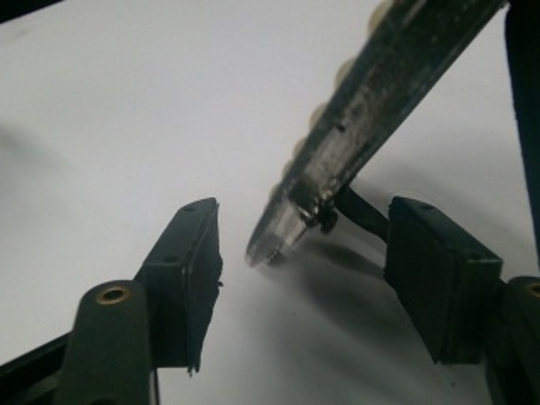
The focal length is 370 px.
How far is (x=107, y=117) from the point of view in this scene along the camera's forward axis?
24.7 centimetres

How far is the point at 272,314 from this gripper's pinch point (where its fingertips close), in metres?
0.05

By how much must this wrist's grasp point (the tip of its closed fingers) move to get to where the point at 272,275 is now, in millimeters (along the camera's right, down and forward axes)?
(-9, 26, 48)

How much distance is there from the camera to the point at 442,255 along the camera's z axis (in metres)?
0.07

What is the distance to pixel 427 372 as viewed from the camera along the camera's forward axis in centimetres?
12.9

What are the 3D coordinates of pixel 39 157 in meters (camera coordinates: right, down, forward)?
(-0.141, -0.027, 0.224)

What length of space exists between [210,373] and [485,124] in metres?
0.20

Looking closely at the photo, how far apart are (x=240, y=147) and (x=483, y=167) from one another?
13.2 centimetres

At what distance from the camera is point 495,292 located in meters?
0.07

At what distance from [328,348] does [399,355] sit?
0.03 metres

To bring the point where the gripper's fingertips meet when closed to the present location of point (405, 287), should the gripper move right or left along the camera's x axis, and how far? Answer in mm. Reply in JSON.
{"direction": "right", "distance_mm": 23}

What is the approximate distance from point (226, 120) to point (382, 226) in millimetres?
121

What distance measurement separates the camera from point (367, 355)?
0.14 meters

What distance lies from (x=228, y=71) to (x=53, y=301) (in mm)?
190

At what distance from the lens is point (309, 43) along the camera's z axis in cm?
28.8

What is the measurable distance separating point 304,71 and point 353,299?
17.3 centimetres

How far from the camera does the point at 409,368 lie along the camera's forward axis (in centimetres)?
13.0

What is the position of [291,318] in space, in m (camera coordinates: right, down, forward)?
(0.008, 0.046, 0.147)

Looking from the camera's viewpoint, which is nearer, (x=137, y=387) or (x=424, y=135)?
(x=137, y=387)

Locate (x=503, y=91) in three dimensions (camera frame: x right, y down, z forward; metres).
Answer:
(0.147, -0.070, 0.229)

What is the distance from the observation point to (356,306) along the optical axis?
147 millimetres

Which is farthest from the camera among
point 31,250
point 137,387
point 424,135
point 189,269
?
point 424,135

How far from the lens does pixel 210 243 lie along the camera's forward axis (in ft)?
0.29

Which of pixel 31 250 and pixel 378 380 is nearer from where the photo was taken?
pixel 378 380

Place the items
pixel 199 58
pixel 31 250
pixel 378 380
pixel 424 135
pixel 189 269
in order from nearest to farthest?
pixel 189 269 → pixel 378 380 → pixel 31 250 → pixel 424 135 → pixel 199 58

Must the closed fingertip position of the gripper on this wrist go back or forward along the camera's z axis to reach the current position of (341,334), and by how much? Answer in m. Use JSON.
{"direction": "forward", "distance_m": 0.028}

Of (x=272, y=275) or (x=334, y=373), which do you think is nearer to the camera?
(x=334, y=373)
